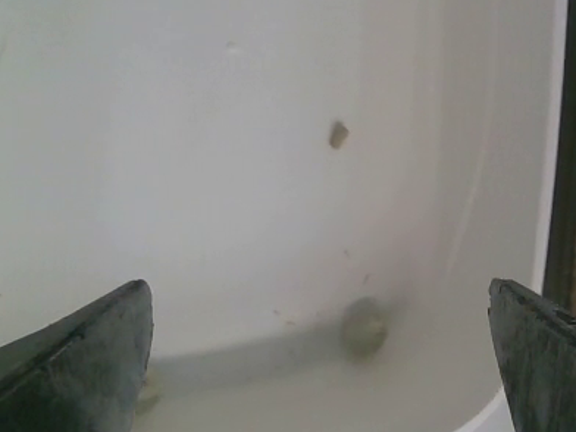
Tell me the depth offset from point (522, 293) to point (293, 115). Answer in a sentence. From the viewpoint, point (293, 115) is farther than point (522, 293) by approximately 0.223m.
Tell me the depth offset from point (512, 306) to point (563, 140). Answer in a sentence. From the viewpoint, point (563, 140) is farther than point (512, 306) by approximately 0.258m.
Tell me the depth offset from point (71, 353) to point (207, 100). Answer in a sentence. From the viewpoint, point (207, 100) is farther than point (71, 353) by approximately 0.221m.
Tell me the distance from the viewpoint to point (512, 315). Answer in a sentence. The camera sees point (512, 315) at a depth of 0.128m.
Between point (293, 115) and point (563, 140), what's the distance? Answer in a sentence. The straight-line distance between point (293, 115) and point (563, 140) is 0.193m.
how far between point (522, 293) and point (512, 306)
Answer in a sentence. The real-world distance between point (522, 293) and point (512, 306) is approximately 0.004m.
